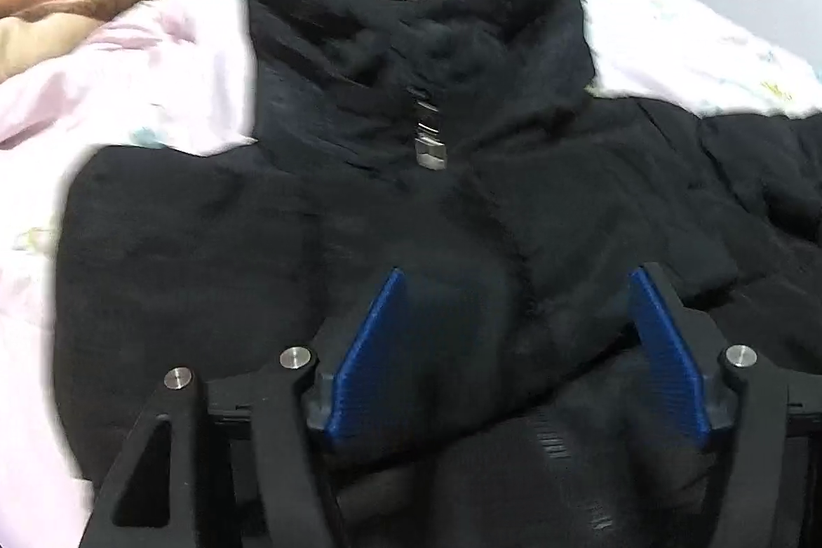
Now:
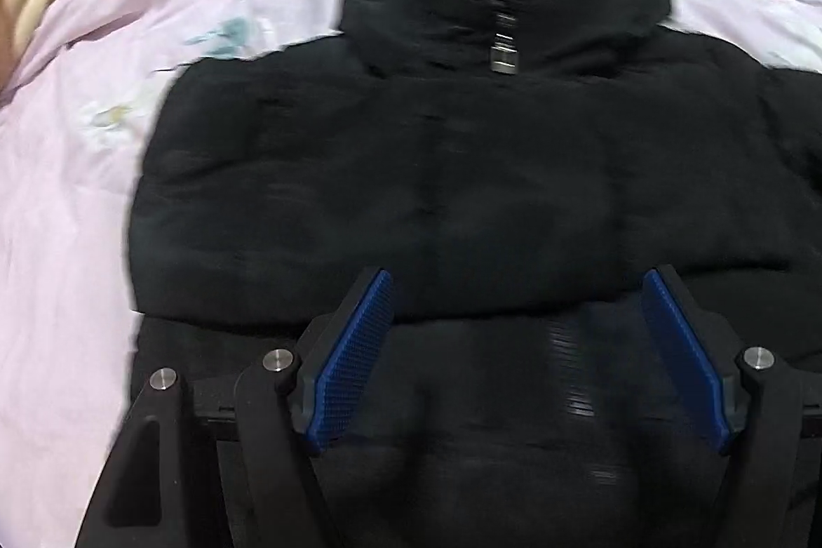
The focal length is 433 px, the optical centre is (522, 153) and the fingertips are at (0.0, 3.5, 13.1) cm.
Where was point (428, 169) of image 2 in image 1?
[368, 266]
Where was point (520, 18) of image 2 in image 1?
[441, 106]
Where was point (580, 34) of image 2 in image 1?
[506, 113]
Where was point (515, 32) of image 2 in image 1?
[438, 122]
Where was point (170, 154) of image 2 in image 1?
[89, 260]
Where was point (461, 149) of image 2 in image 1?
[398, 244]
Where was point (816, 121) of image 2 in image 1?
[763, 161]
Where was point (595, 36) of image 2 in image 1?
[521, 114]
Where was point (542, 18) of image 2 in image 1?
[464, 103]
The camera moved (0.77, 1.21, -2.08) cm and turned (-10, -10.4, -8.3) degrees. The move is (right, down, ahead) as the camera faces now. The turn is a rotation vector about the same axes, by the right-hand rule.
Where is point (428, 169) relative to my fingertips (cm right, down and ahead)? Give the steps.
Same point in image 1: (368, 266)
Lens distortion: too large to triangulate
Estimated depth ~ 21.0 cm
Right of the camera = (x - centre x) * depth / focal length = (428 - 522) * 21.0 / 433 = -4.6 cm
Down from the camera = (y - centre y) * depth / focal length = (169 - 153) * 21.0 / 433 = 0.8 cm
Offset = (right, down, depth) - fingertips = (-4.6, 0.8, 21.0) - (0.0, 3.5, 13.1) = (-4.6, -2.7, 7.9) cm
Between the fingers? no
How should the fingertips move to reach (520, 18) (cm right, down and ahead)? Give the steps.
Same point in image 1: (441, 106)
Lens distortion: too large to triangulate
Estimated depth ~ 30.0 cm
Right of the camera ~ -0.1 cm
Down from the camera ~ -9.7 cm
Offset = (right, down, depth) - fingertips = (-0.1, -9.7, 30.0) - (0.0, 3.5, 13.1) = (-0.1, -13.2, 16.9) cm
Between the fingers? no
